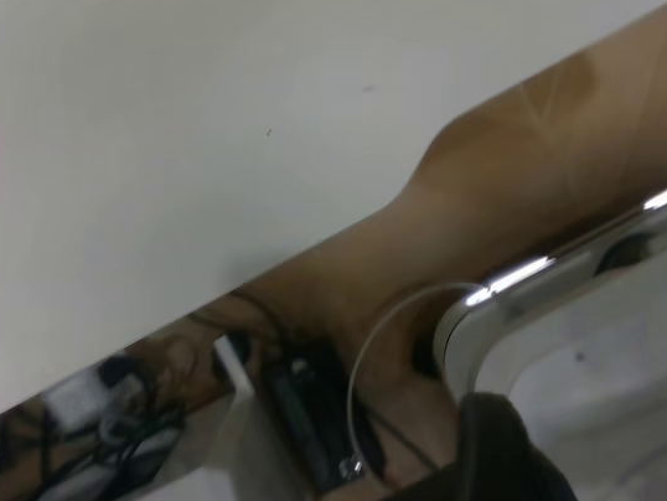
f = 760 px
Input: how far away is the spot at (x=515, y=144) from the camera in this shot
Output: ~140.9 centimeters.
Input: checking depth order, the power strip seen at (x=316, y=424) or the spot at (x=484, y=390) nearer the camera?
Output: The spot at (x=484, y=390).
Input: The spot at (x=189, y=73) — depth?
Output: ~41.0 centimeters.
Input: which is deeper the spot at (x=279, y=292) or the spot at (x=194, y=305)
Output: The spot at (x=279, y=292).
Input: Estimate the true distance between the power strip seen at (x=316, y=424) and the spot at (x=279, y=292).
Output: ~24.3 centimeters.
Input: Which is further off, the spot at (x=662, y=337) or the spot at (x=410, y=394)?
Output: The spot at (x=410, y=394).
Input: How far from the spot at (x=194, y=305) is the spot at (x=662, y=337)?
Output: ~55.2 centimeters.
